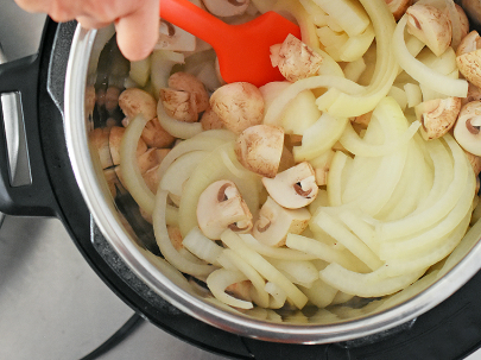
A grasp on the orange silicone spatula requires a jaw opening of about 4.5 cm.
The 3D distance between the pressure cooker at pixel (111, 218) and the orange silicone spatula at pixel (233, 38) comes to 12.5 cm.
